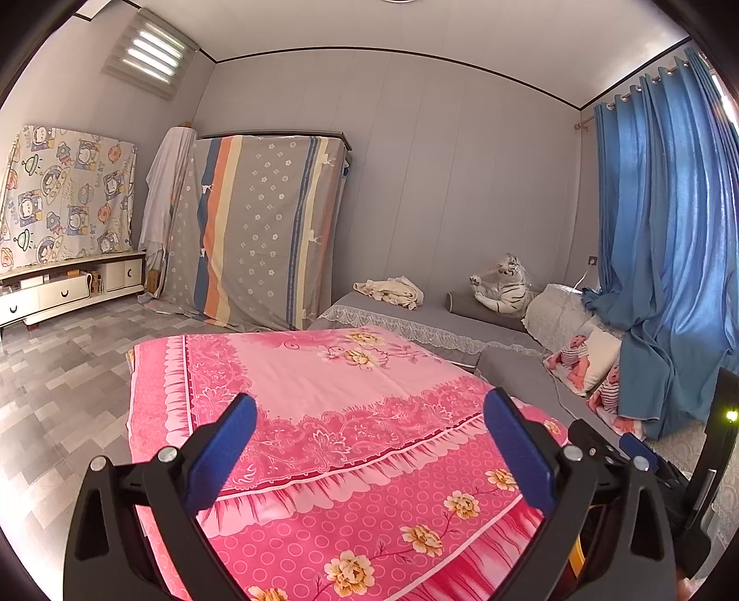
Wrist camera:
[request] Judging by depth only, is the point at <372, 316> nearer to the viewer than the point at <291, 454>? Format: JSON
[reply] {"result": false}
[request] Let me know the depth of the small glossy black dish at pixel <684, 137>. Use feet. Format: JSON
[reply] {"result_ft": null}
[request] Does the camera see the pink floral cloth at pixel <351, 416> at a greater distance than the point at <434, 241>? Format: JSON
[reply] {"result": false}
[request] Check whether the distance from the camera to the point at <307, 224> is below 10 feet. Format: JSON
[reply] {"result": true}
